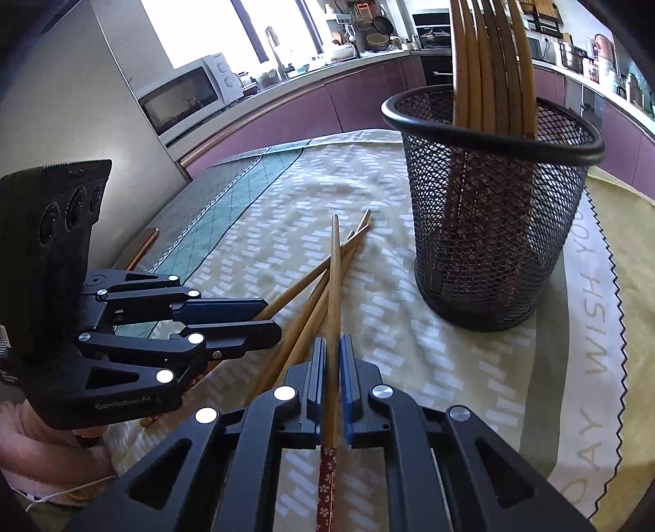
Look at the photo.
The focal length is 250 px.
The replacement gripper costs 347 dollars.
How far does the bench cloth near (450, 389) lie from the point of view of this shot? 95mm
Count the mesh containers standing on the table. There is one mesh container.
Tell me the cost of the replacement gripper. 347 dollars
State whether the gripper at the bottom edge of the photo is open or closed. It is closed around a thin stick.
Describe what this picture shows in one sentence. Two black grippers work over a cloth-covered table with wooden chopsticks and a black mesh holder, with a kitchen in the background.
